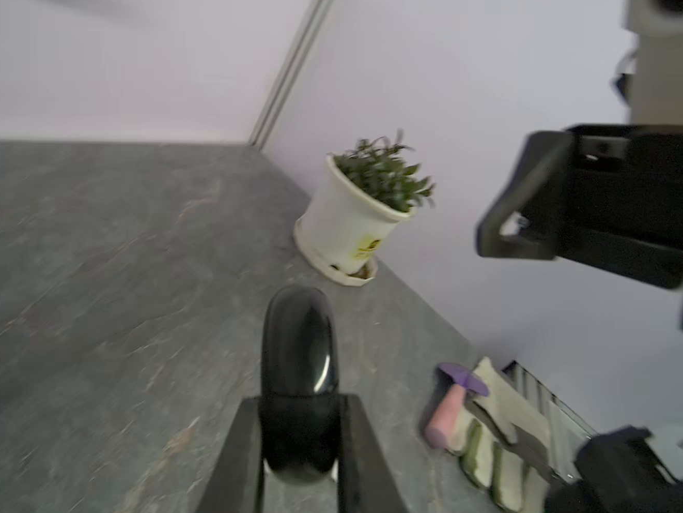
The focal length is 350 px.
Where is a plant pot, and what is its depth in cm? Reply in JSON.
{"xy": [346, 224], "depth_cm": 53.9}
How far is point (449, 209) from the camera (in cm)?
70.2
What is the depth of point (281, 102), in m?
0.847
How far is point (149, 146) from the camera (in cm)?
60.5
